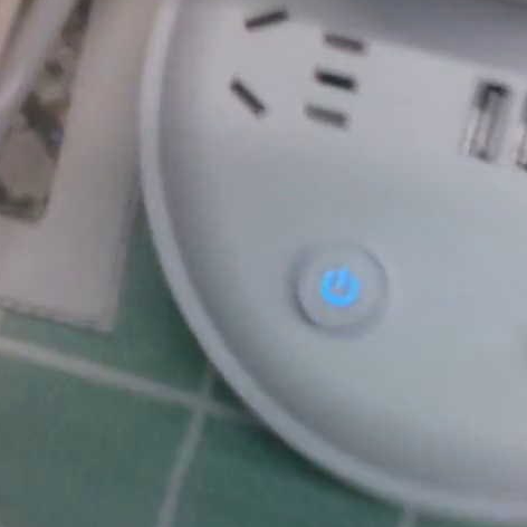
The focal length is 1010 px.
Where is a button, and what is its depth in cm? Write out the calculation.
Pixel: (342, 286)
Edge pixels: (297, 297), (385, 282)
Size in pixels = sqrt((385 - 297)^2 + (297 - 282)^2) = 89 px
Actual size ≈ 1.5 cm
Distance = focal length * actual size / size in pixels = 1010 * 1.5 / 89 = 17.0 cm
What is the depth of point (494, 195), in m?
0.173
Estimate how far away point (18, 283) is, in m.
0.207
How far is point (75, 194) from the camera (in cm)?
20.5
